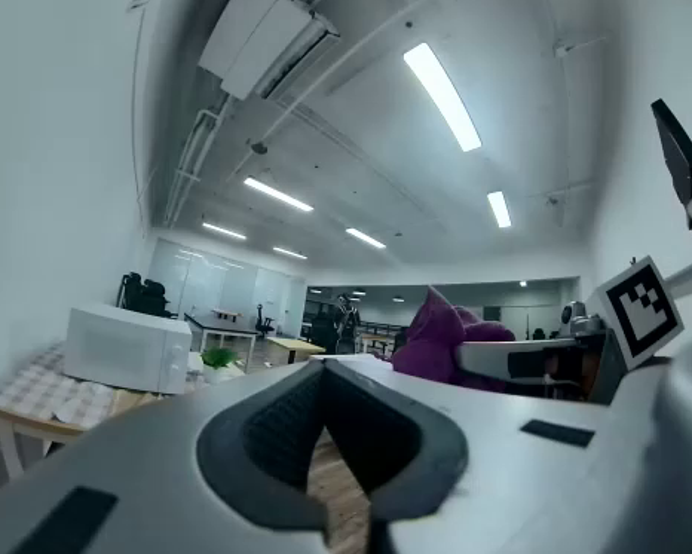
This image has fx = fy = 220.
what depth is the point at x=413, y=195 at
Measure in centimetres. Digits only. 372.9
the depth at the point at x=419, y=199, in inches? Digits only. 151.3
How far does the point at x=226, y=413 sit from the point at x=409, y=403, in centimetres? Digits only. 6.1
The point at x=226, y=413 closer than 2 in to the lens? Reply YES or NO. NO
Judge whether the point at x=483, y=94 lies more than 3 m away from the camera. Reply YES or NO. NO
